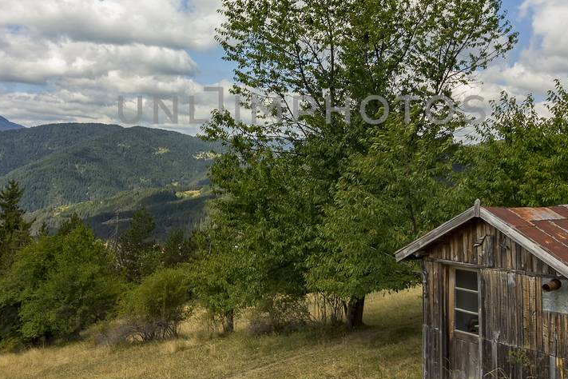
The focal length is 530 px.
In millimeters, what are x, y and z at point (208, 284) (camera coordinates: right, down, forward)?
(-3455, 4198, 25730)

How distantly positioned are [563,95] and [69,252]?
1285 inches

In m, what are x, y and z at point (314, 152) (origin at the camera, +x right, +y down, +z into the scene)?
(1.25, -1.56, 20.74)

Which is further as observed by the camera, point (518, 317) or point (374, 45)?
point (374, 45)

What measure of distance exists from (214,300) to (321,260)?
8520 mm

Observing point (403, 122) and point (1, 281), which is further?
point (1, 281)

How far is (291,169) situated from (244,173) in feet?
6.07

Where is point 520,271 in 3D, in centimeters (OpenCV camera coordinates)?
(497, 163, 1129)

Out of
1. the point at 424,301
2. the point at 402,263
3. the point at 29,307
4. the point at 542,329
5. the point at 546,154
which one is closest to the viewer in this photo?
the point at 542,329

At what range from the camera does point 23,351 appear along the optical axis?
3714 centimetres

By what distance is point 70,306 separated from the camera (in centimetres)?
3640

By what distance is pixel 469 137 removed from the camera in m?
20.4

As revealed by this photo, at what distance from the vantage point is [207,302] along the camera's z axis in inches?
1028

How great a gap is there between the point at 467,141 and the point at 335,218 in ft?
23.6

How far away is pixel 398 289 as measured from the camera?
52.6 feet

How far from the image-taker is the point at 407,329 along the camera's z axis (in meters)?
22.3

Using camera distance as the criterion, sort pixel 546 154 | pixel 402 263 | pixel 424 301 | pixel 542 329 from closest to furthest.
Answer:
pixel 542 329 → pixel 424 301 → pixel 402 263 → pixel 546 154

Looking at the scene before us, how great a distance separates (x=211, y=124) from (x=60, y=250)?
2298cm

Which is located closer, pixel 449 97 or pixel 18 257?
pixel 449 97

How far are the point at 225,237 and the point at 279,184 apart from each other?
4498 millimetres

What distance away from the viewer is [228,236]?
2376cm

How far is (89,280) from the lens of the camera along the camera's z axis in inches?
1471

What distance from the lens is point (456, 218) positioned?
466 inches
